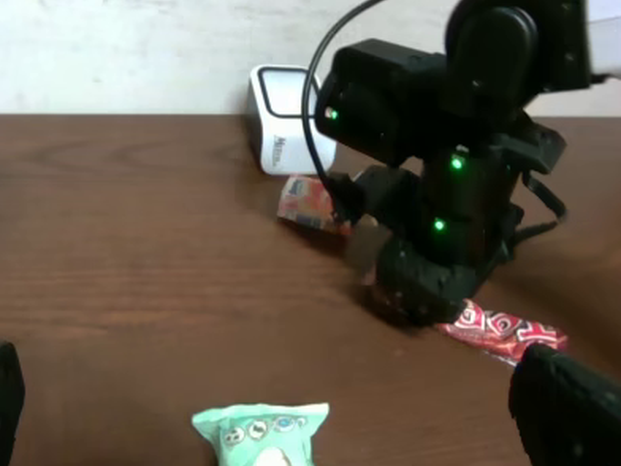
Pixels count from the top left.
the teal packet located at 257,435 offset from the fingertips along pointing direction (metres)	0.14
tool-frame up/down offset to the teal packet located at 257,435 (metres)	down: 0.19
